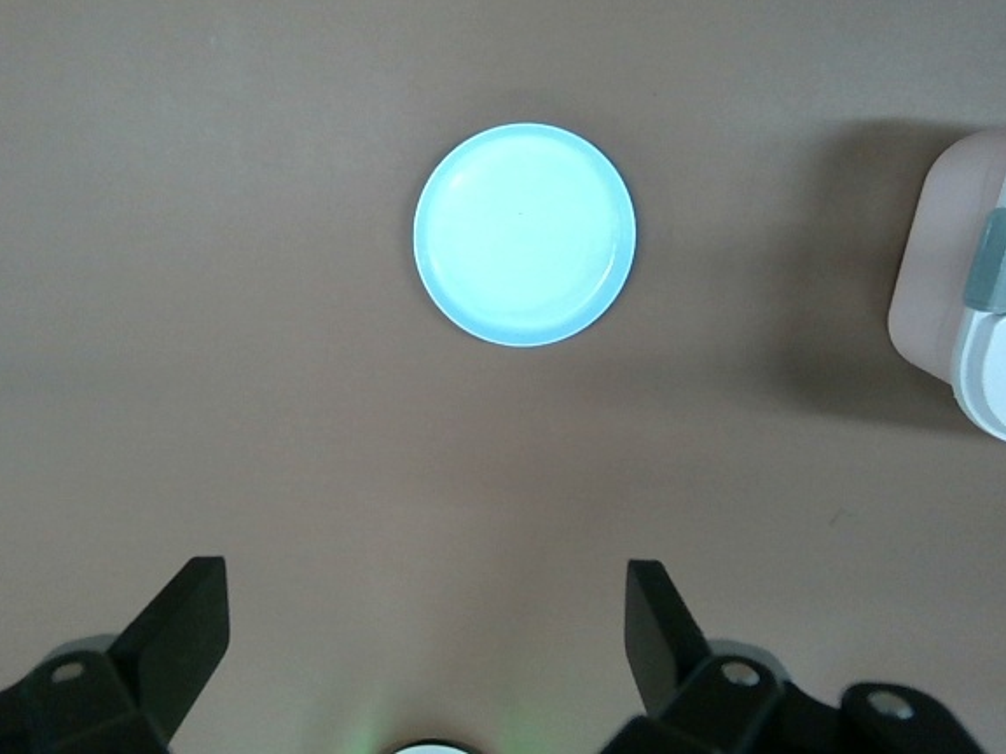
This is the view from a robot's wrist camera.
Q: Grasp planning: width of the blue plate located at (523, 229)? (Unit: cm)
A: 18.5 cm.
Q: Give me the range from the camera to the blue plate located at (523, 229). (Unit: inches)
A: 22.8 in.
